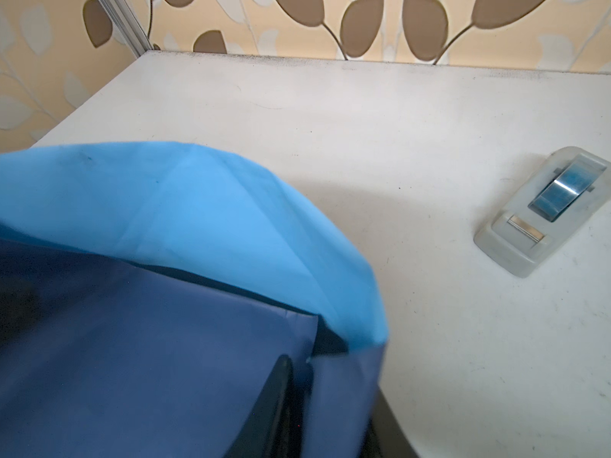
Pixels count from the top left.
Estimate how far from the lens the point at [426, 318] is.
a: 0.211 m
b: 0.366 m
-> a
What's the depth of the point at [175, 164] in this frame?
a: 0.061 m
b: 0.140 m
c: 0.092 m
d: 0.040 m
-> c
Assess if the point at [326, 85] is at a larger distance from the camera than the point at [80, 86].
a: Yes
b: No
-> b
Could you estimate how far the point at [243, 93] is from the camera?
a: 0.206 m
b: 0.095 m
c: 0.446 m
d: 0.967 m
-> c
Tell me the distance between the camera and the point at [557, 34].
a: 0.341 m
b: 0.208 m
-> a
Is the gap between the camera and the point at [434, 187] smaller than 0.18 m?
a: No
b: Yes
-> a
